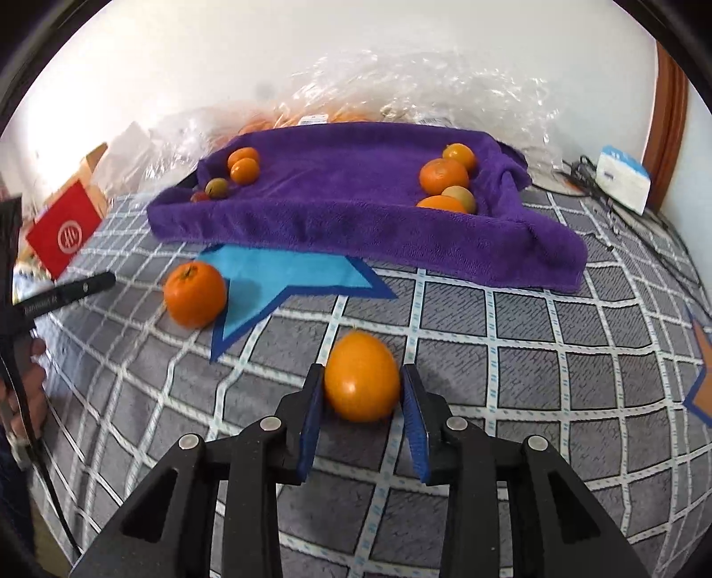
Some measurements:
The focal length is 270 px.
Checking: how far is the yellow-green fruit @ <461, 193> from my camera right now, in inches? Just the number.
6.9

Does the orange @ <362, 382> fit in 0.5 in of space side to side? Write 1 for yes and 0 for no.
0

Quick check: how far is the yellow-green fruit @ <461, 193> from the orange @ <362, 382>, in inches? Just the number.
5.9

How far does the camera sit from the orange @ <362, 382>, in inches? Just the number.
3.9

